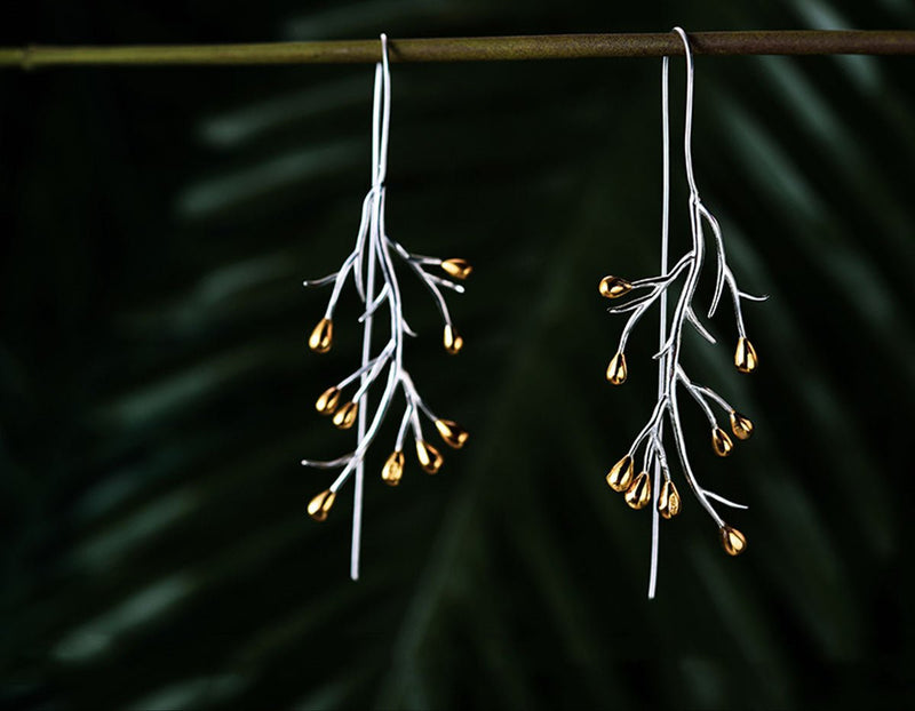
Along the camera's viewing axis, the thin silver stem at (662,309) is 16.8 centimeters out.
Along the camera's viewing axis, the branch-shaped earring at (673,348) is 17.0 centimeters out.
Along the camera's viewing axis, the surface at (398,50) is 16.7 centimeters out.
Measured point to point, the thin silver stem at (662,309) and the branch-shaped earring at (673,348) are 0.5 centimeters apart.
